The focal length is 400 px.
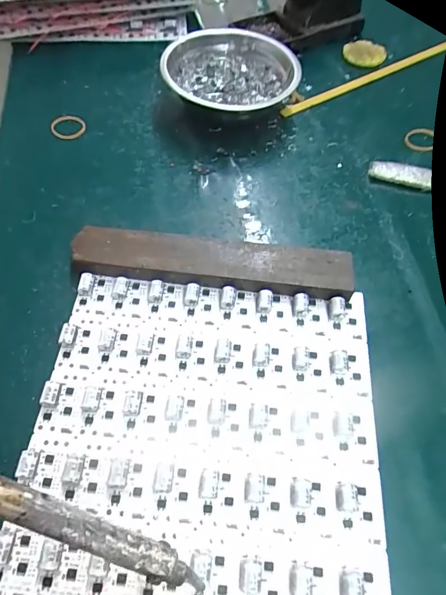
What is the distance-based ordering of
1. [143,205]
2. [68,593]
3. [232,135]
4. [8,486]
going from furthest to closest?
[232,135] > [143,205] > [68,593] > [8,486]

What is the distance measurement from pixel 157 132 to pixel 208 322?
207 mm

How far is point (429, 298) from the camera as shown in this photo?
0.958 ft

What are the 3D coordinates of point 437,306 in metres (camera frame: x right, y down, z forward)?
(0.156, 0.006, 0.290)

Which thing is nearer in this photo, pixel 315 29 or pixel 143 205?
pixel 143 205

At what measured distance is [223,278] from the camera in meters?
0.278

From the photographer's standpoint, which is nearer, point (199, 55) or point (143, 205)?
point (143, 205)

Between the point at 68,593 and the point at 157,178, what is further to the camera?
the point at 157,178

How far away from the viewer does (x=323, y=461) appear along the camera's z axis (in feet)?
0.763

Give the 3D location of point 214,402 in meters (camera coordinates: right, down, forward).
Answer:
(-0.005, 0.063, 0.239)

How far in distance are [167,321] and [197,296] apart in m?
0.027

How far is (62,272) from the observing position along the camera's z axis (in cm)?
29.5

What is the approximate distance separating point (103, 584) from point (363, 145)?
0.379 meters

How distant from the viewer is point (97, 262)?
0.282m

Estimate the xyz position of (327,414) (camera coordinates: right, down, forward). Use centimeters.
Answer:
(6.5, 7.2, 24.6)

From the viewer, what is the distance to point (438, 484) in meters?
0.229

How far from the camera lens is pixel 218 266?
280 millimetres

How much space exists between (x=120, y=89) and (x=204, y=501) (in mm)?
388

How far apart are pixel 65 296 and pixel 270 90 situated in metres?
0.270

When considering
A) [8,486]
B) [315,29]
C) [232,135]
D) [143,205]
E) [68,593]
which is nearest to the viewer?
[8,486]

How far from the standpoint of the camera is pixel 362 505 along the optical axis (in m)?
0.221

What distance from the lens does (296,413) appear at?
0.808 feet

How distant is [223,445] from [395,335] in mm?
140
